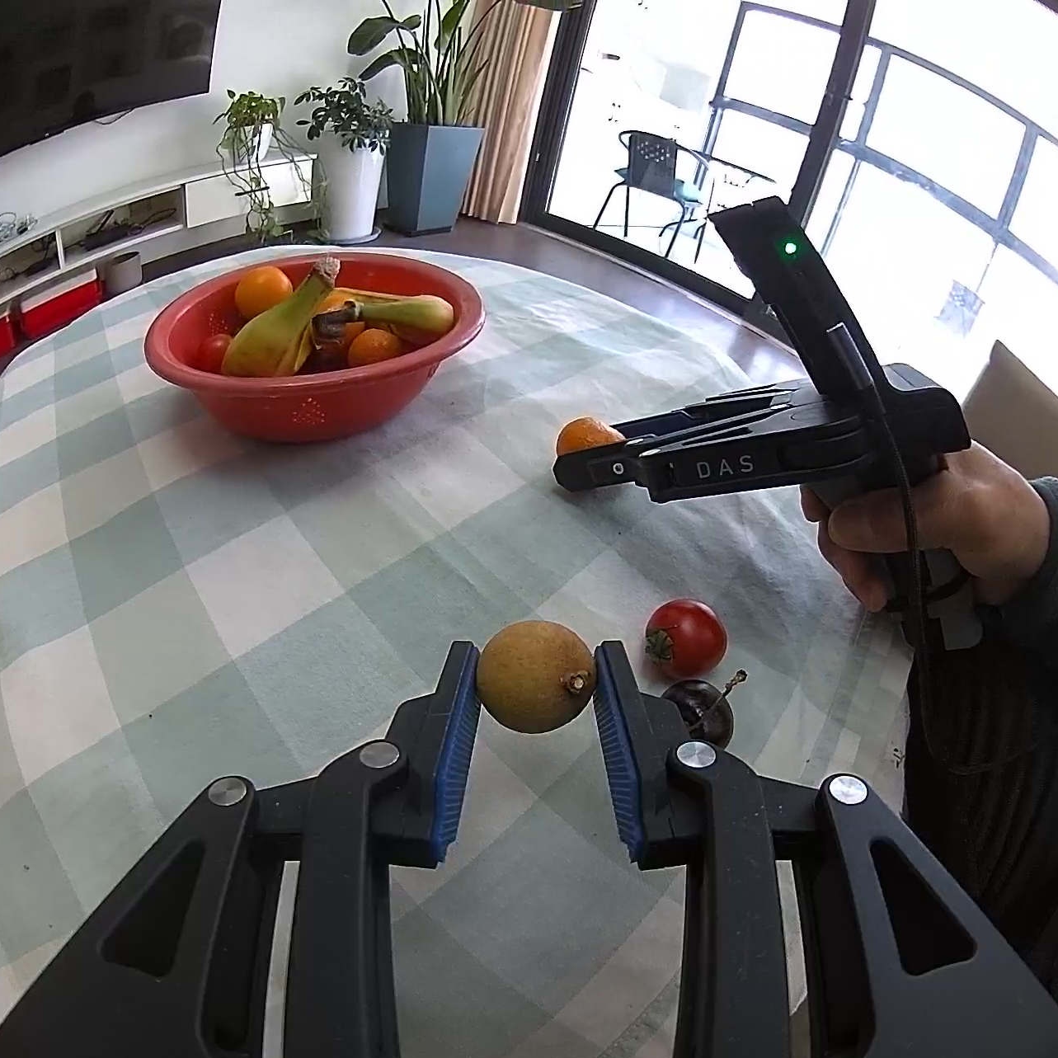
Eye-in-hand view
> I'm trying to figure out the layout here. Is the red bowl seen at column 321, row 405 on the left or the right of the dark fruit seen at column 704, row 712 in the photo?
left
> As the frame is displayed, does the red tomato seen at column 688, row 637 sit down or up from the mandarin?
down
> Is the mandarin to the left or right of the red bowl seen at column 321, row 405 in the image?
right
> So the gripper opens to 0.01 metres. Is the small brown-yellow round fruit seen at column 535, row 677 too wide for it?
yes
